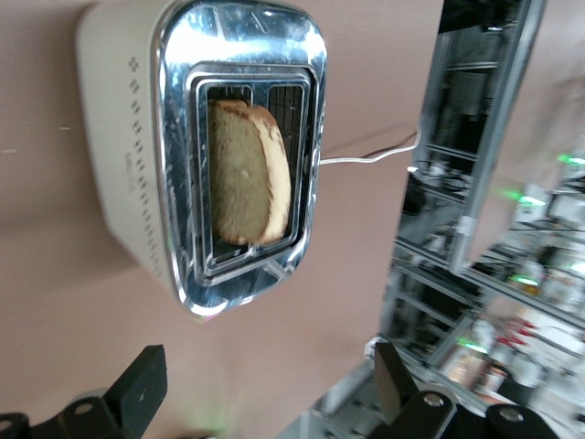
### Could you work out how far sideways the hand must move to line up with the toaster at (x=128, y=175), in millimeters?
Looks like 118 millimeters to the left.

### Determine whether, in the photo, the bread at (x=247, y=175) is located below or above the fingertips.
The bread at (x=247, y=175) appears above the fingertips in the photo.

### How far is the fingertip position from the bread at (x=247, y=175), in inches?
The gap is 4.8 inches.

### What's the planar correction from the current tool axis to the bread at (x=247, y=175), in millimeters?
Shift 21 millimeters to the left and 81 millimeters up.

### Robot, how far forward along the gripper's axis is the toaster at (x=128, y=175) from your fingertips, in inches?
Roughly 4.8 inches ahead of the tips.

